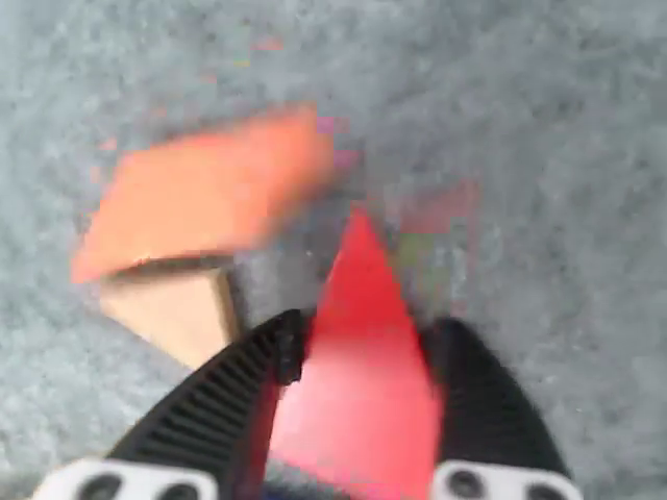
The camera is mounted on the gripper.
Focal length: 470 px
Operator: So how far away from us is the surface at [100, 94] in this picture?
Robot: 11.0 centimeters
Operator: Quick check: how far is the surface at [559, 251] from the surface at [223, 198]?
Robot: 7.7 centimeters
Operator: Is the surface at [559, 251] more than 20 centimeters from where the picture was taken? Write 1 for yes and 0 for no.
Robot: 0
